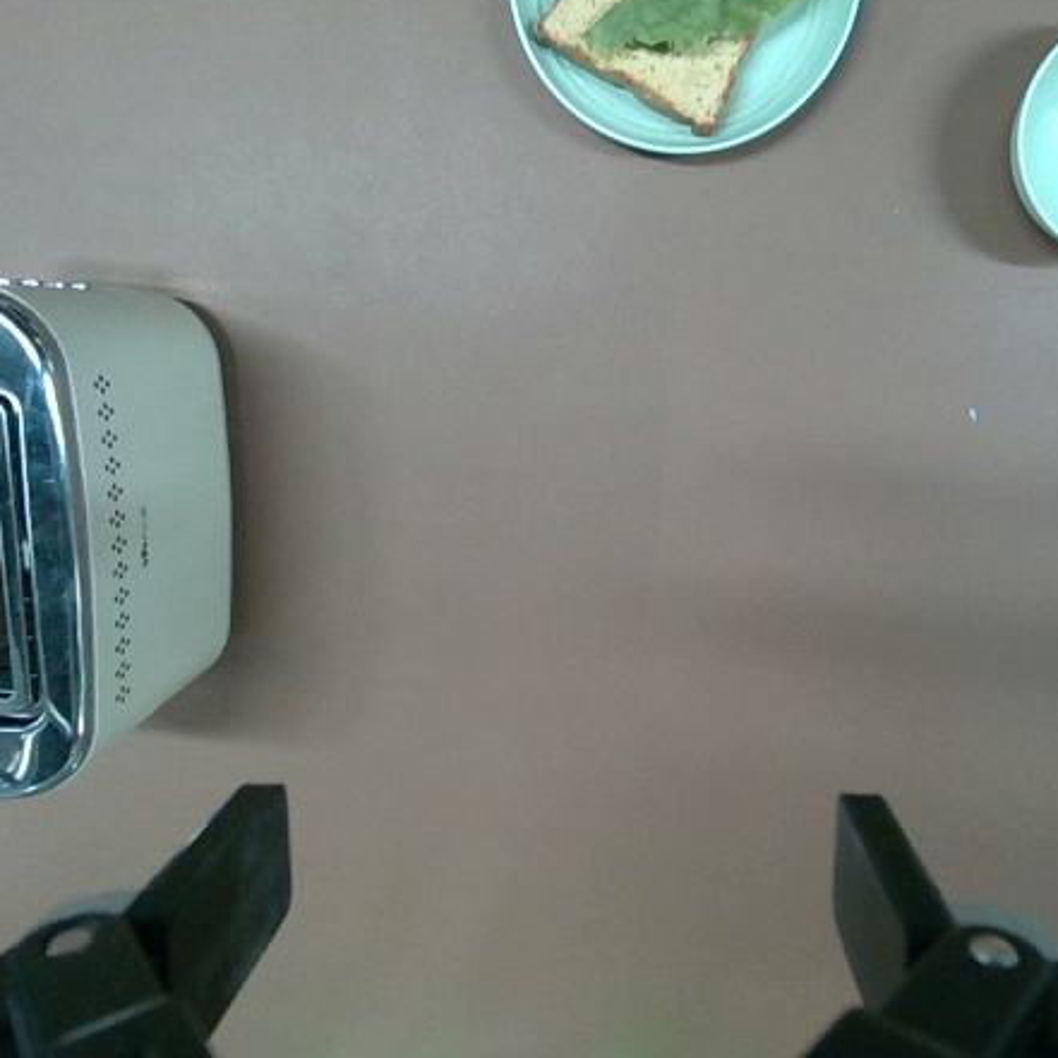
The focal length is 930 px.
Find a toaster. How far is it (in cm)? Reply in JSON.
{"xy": [34, 421], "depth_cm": 41.4}
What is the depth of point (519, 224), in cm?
56.5
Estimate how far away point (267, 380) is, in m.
0.586
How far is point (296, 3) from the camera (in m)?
0.545
